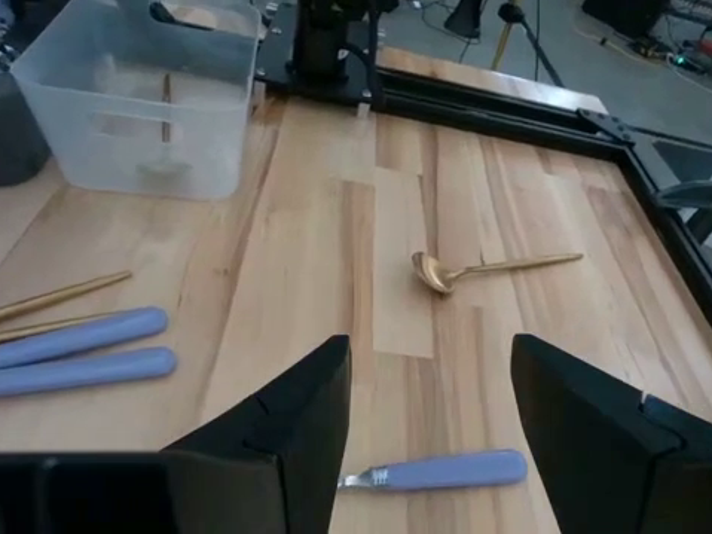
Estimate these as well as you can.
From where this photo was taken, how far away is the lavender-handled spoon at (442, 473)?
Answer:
I'd estimate 25.4 centimeters.
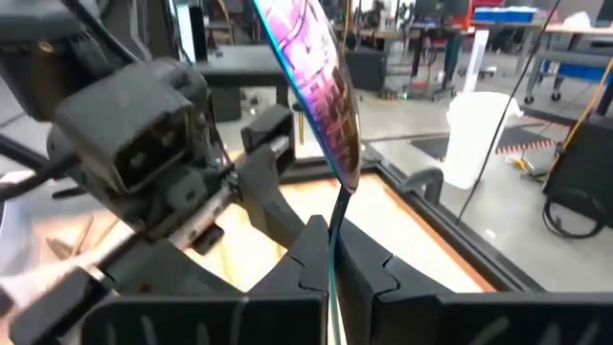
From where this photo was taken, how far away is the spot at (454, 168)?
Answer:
I'd estimate 224.6 centimeters.
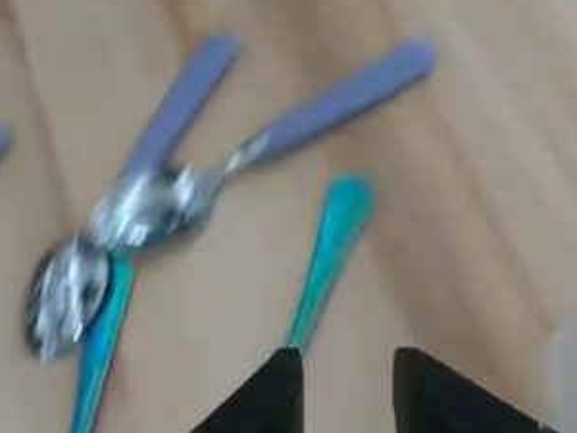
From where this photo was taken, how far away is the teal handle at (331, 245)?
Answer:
I'd estimate 25.4 centimeters.
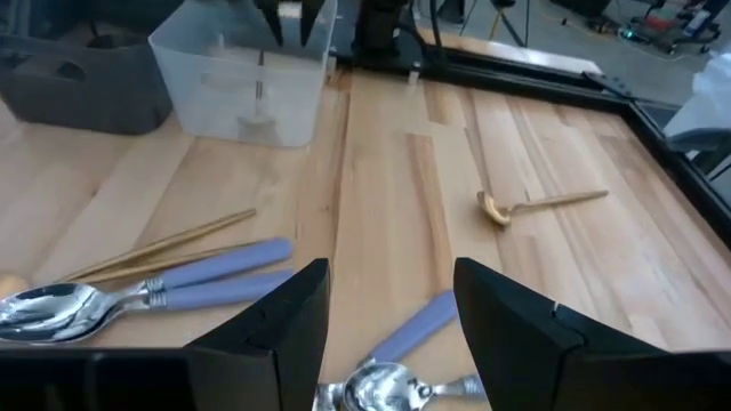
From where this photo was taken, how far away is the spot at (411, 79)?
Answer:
I'd estimate 47.0 centimeters.
